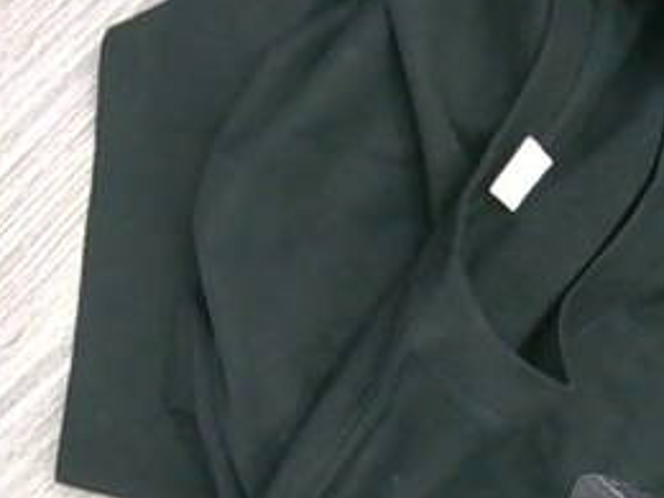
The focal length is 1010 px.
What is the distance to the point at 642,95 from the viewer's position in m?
0.414

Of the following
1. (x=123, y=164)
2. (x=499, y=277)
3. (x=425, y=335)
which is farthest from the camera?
(x=123, y=164)

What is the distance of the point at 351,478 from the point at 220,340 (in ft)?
0.235

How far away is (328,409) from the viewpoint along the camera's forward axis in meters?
0.375

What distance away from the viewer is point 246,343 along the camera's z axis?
0.382 meters

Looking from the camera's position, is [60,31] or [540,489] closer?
[540,489]

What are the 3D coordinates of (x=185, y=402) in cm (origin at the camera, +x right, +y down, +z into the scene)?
(-6.0, 6.3, 40.5)

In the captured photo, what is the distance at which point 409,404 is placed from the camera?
368mm

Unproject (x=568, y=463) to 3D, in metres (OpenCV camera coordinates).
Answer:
(0.095, 0.086, 0.398)

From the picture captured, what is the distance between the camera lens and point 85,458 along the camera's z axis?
0.410 meters

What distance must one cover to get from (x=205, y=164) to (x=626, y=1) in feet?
0.604

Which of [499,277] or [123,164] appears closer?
[499,277]

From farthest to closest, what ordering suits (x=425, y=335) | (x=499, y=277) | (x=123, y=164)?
(x=123, y=164) → (x=499, y=277) → (x=425, y=335)

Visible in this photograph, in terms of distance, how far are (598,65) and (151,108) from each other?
18.8cm

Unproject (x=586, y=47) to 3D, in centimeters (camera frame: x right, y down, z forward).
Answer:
(10.2, -8.0, 42.0)

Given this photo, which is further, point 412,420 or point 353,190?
point 353,190

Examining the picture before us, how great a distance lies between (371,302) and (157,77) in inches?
5.47

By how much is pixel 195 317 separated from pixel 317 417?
0.219 feet

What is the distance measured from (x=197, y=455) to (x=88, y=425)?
0.162 feet

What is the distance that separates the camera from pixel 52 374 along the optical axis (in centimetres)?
42.8

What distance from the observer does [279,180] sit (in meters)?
0.403

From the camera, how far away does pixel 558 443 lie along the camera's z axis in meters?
0.400

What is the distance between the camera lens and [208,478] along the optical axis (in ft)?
1.325
